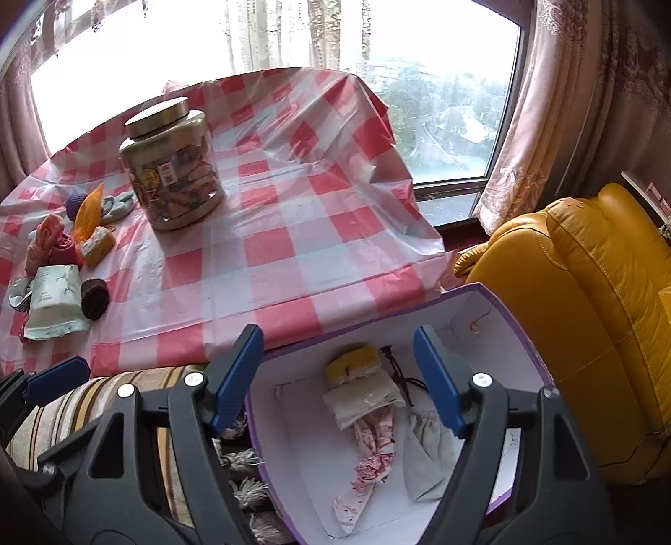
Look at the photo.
Of the point at (353, 109) and the point at (135, 274), which lies nearer to the camera?
Answer: The point at (135, 274)
distance from camera to the point at (223, 262) in centimeters?
Answer: 27.7 centimeters
The point at (298, 90) is it farther from camera than the point at (245, 211)? Answer yes or no.
Answer: Yes
